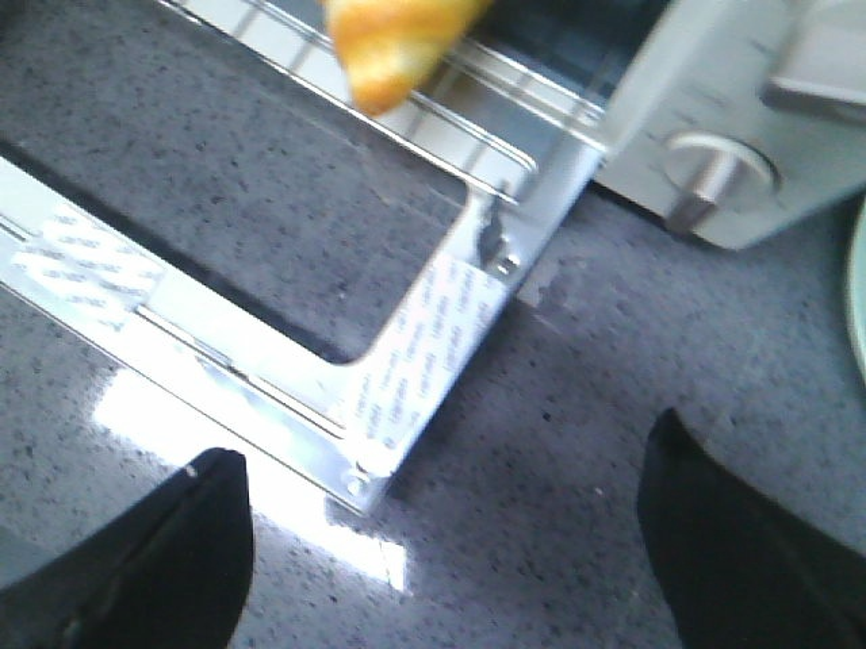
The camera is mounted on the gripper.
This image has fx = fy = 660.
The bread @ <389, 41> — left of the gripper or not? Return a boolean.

True

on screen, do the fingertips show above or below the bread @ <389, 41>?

Below

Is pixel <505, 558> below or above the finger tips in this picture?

Below

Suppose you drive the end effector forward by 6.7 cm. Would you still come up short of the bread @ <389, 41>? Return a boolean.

True

